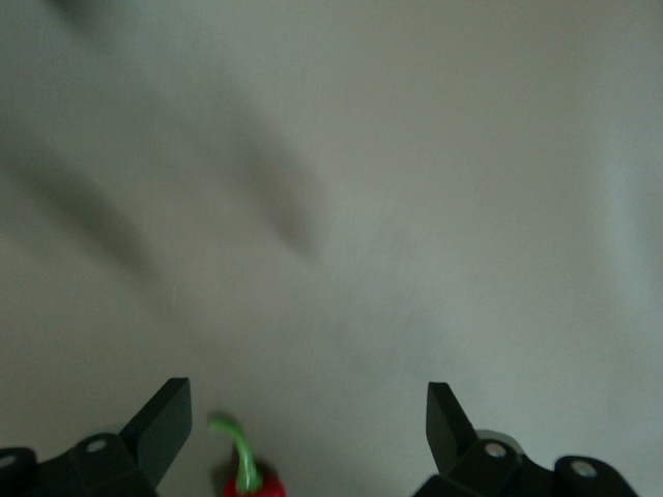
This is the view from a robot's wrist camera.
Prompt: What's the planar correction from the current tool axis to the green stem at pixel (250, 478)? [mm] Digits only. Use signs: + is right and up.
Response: -42, -84

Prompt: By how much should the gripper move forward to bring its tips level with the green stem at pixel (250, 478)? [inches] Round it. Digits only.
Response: 3

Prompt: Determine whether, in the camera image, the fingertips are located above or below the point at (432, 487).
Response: above

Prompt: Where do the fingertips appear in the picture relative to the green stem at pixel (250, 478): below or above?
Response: above

